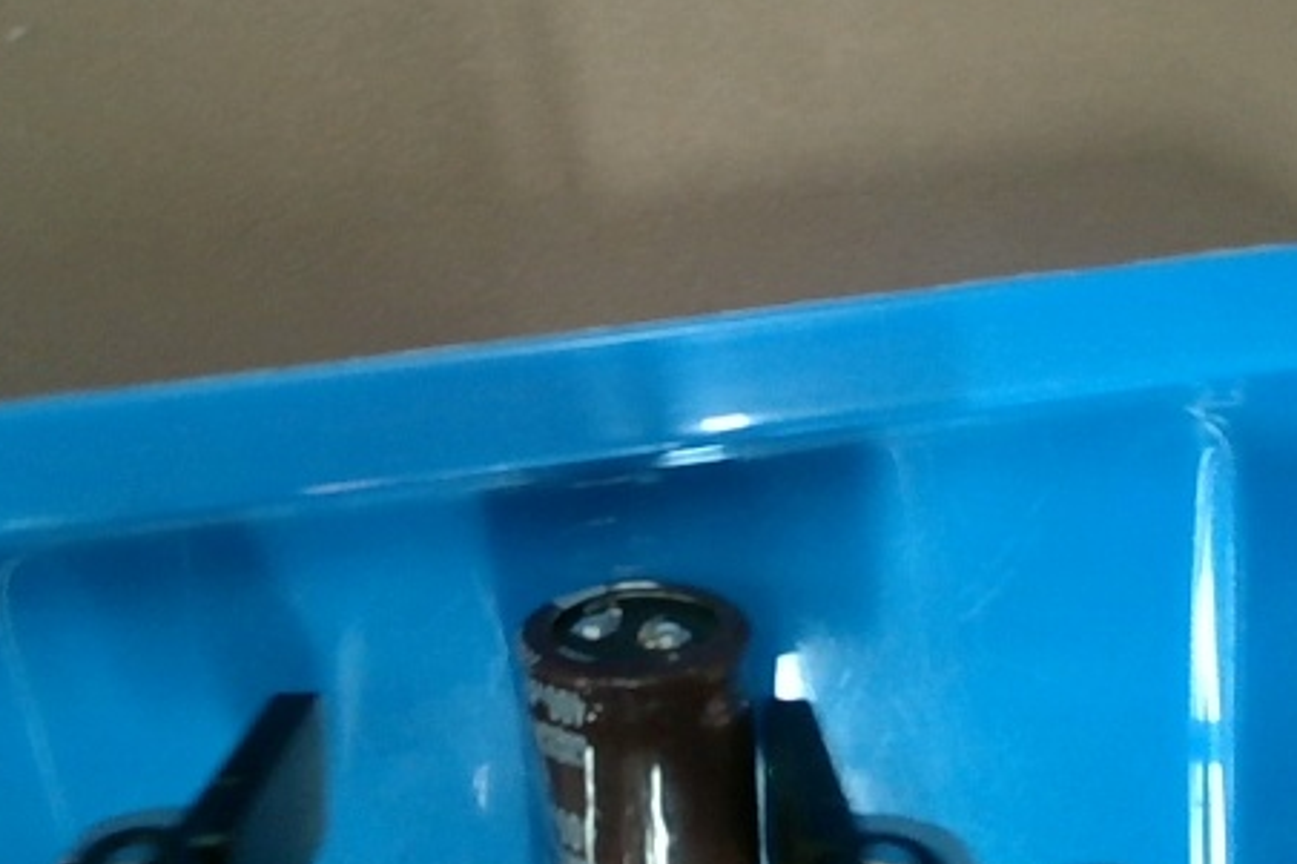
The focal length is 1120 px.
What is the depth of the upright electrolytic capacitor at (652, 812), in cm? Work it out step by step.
True size: about 2.6 cm
Edge pixels: (551, 817), (757, 808)
Size in the image = sqrt((757 - 551)^2 + (817 - 808)^2) = 206 px
Distance = focal length * true size / size in the image = 1120 * 2.6 / 206 = 14.1 cm
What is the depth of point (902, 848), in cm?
11.4
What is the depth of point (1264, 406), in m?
0.145
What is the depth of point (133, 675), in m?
0.154
